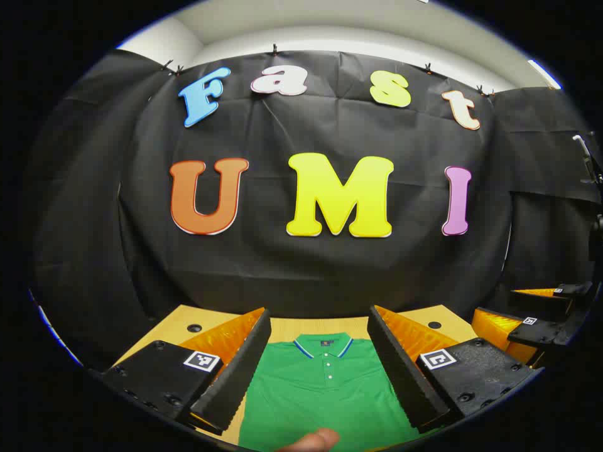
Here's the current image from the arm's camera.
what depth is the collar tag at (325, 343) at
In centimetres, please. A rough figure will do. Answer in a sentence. The distance from the camera to the collar tag at (325, 343) comes out to 49 cm.
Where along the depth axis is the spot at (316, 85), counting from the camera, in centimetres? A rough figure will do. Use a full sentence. From the lens, the spot at (316, 85) is about 64 cm away.
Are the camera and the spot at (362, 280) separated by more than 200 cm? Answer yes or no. No
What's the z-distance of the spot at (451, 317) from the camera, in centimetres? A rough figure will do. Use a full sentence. In this image, the depth of the spot at (451, 317) is roughly 51 cm.
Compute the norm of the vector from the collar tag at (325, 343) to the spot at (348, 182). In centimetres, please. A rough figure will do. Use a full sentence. The actual distance between the collar tag at (325, 343) and the spot at (348, 182) is close to 56 cm.
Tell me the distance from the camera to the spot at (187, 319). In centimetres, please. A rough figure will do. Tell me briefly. The depth at the spot at (187, 319) is 55 cm.
